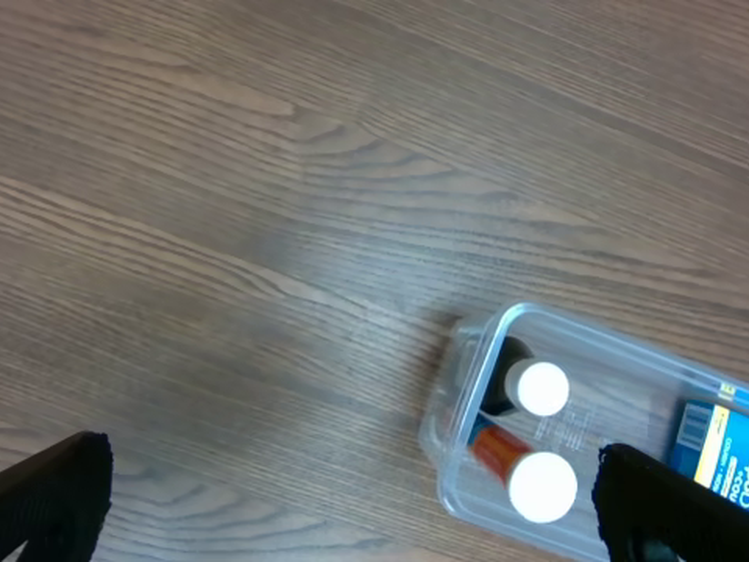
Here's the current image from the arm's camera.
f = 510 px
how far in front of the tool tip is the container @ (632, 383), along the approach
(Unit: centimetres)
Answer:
approximately 26.1cm
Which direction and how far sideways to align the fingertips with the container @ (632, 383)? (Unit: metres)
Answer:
0.228m right
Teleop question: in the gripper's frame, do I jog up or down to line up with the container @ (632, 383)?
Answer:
down
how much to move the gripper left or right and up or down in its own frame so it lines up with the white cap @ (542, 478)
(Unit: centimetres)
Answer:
9.5cm right and 12.5cm down
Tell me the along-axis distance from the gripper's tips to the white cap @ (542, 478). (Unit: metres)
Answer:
approximately 0.111m
